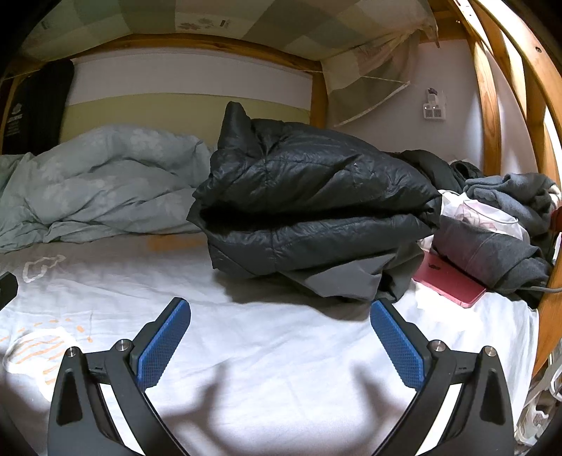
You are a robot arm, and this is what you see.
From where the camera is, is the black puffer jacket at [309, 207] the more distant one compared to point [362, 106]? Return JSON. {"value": false}
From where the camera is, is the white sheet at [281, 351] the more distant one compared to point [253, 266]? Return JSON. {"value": false}
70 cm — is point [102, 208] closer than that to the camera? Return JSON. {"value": true}
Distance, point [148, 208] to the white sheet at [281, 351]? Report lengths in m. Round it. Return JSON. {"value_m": 0.44}
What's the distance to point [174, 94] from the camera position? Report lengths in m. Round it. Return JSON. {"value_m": 0.81}
